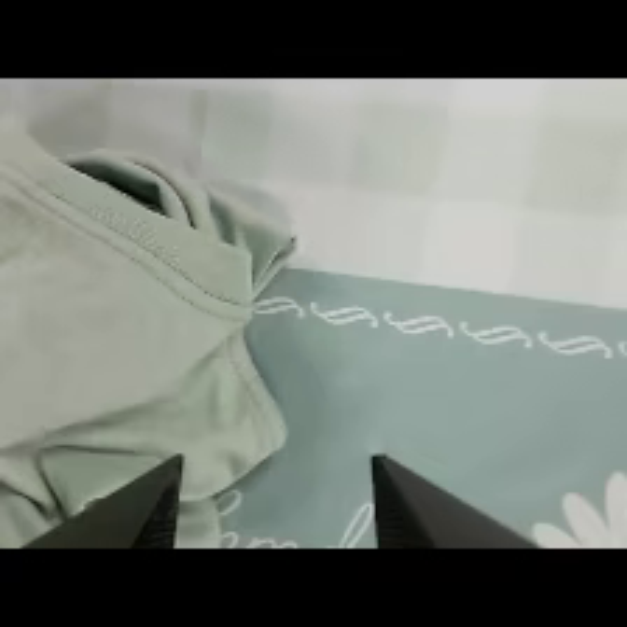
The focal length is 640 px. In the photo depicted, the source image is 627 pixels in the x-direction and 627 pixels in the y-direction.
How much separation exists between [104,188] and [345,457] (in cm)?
16.9

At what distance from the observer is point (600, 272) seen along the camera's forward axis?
0.29 meters

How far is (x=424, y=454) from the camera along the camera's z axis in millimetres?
308

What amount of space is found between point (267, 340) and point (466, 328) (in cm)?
9.5

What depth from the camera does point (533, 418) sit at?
11.84 inches

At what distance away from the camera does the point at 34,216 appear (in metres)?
0.30

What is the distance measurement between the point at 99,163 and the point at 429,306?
6.65 inches

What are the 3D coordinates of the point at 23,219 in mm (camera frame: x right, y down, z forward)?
(-115, -60, 299)

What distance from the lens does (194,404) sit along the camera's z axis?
0.32m

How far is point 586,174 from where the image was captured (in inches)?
11.53

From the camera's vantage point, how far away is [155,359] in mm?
308

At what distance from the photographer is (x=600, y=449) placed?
29.7 centimetres

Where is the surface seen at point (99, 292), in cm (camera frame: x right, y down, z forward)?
(-8.2, -2.7, 30.4)

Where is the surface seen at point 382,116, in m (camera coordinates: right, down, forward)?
(0.052, -0.110, 0.302)

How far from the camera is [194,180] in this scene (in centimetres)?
31.4

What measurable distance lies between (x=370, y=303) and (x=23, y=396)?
17.5 centimetres

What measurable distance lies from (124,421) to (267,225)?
0.390ft
